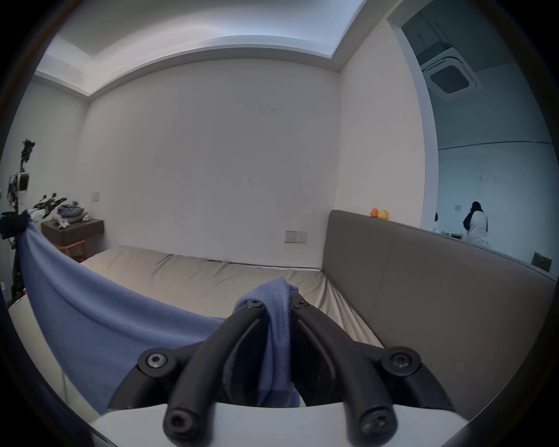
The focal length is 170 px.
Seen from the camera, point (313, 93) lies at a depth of 112 centimeters.
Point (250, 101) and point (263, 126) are 27 centimeters apart.
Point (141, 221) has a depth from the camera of 113 centimeters.
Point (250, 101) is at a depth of 109 centimeters.
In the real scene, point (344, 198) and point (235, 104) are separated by 115 centimeters, point to point.
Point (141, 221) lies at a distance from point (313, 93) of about 189 centimeters.
